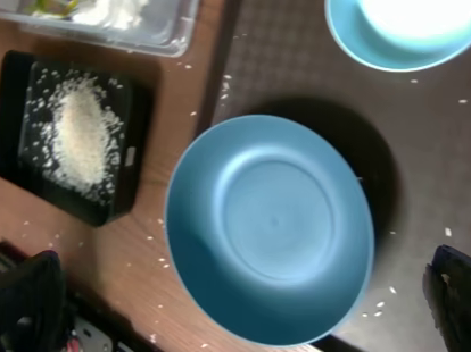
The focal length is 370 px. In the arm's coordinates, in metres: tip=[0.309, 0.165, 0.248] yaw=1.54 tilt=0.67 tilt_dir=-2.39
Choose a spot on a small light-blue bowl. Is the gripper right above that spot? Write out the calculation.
Small light-blue bowl: at (271, 227)
Where the gripper would land: (383, 193)
Gap right in the picture ≈ -0.107 m
Gap up in the picture ≈ -0.040 m
Picture right, in the arm's axes = (cos(yaw), sin(yaw)) = (cos(1.54), sin(1.54)) = (0.031, 1.000)
Picture up, in the arm's axes = (-sin(yaw), cos(yaw)) = (-1.000, 0.031)
Move = gap right · picture right + gap up · picture up = -0.107 · (0.031, 1.000) + (-0.040) · (-1.000, 0.031) = (0.037, -0.108) m
Target = tip + move = (0.309, 0.165) + (0.037, -0.108) = (0.346, 0.057) m
Length of the move = √(0.037² + (-0.108)²) = 0.114 m
Lined up (within 0.02 m)? 0.114 ≥ 0.02, so no
